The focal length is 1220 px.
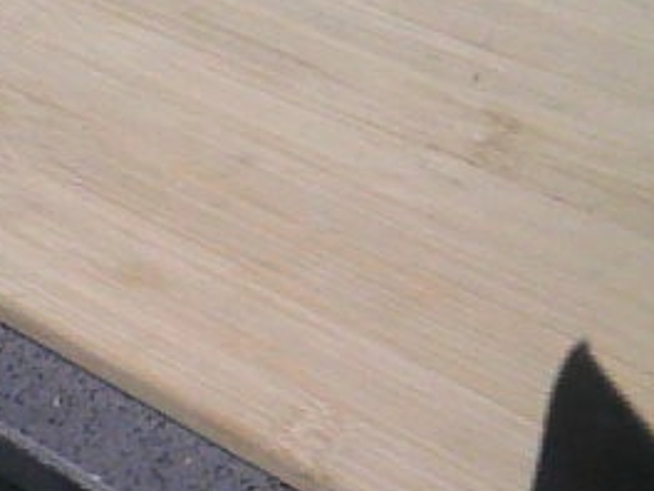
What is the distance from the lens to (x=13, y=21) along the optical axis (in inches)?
15.89

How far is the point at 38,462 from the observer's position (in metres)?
0.34

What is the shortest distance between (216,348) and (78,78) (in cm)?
11.0

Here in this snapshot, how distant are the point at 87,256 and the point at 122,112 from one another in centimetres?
5.5

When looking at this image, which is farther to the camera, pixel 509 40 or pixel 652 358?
pixel 509 40

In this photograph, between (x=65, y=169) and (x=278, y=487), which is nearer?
(x=278, y=487)

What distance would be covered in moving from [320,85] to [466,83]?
0.149 feet

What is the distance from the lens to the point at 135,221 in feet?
1.18

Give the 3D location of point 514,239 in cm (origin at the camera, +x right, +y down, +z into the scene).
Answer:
(5.2, -0.2, 35.9)

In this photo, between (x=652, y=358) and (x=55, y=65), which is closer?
(x=652, y=358)

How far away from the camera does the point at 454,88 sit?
39.0cm

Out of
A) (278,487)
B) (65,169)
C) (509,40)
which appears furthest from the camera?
(509,40)

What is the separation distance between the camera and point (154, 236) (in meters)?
0.36

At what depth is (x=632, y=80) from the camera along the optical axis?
15.44 inches

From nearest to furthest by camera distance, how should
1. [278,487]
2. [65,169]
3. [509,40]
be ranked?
[278,487], [65,169], [509,40]

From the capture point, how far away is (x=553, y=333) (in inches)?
13.47

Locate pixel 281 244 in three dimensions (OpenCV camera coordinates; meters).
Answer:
(-0.013, 0.000, 0.356)

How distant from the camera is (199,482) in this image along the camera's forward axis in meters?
0.33

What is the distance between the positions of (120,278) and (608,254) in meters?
0.14

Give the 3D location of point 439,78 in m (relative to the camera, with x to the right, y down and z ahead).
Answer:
(0.035, -0.053, 0.392)

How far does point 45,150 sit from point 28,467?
0.320 ft

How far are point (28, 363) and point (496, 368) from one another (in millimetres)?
131

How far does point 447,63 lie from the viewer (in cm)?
39.5
